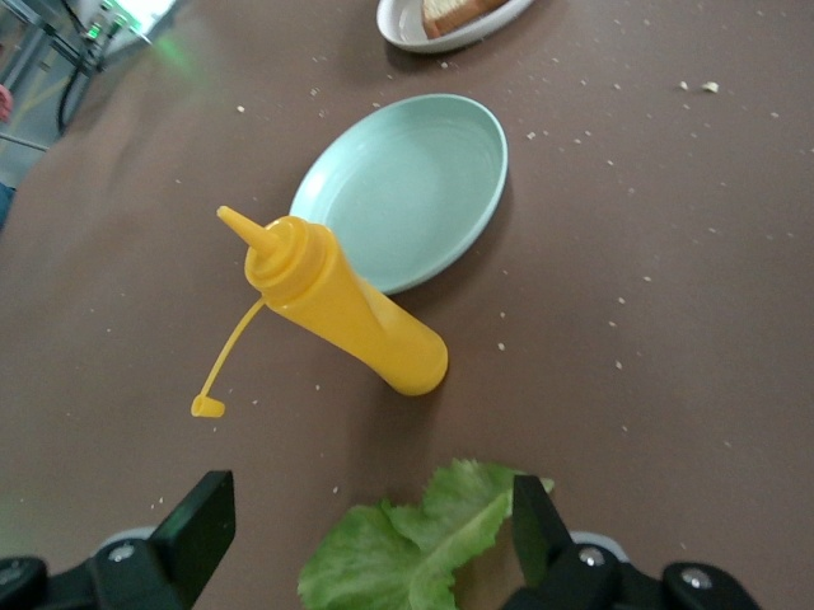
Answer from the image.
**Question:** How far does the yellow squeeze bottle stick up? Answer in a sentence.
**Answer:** As it sits, the yellow squeeze bottle is 6.5 inches tall.

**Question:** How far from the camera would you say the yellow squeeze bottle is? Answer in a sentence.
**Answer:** In this image, the depth of the yellow squeeze bottle is roughly 8.1 inches.

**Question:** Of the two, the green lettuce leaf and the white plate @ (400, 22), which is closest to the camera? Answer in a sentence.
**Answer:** Between the green lettuce leaf and the white plate @ (400, 22), the one more in the foreground is the green lettuce leaf.

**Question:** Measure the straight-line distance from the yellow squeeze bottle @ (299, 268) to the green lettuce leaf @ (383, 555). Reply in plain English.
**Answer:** Straight-line distance, the yellow squeeze bottle @ (299, 268) to the green lettuce leaf @ (383, 555): 6.9 inches.

